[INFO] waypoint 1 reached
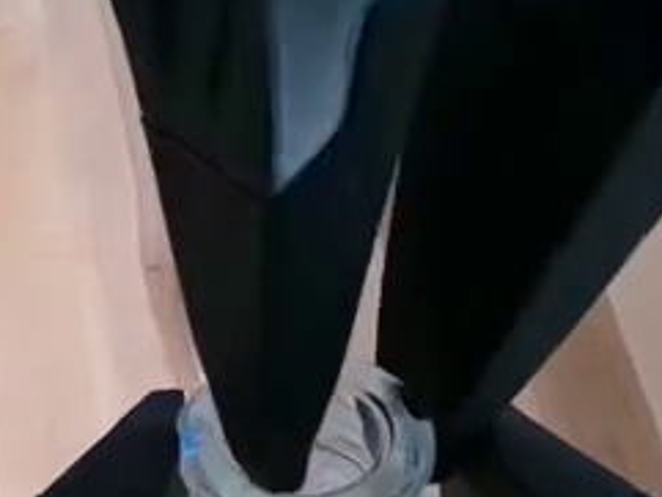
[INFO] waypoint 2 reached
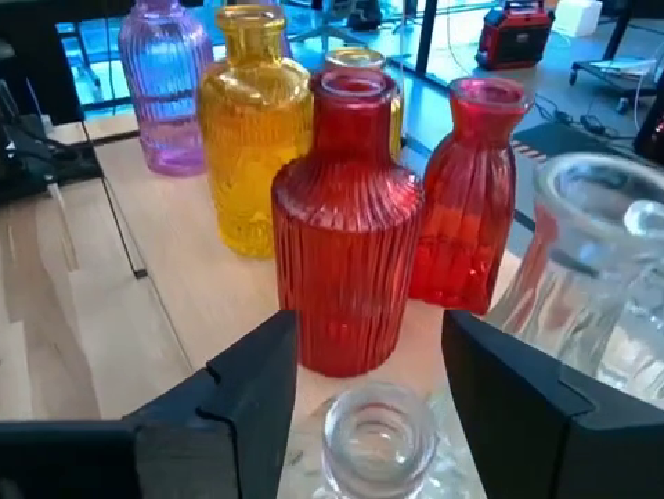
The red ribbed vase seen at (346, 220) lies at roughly 16 cm from the camera.
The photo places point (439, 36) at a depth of 372 cm.
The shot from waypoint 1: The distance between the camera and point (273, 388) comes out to 8 cm.
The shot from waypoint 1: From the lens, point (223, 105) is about 7 cm away.
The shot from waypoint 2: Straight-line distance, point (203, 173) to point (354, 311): 20 cm.
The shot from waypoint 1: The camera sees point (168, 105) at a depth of 7 cm.
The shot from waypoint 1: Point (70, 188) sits 40 cm from the camera.
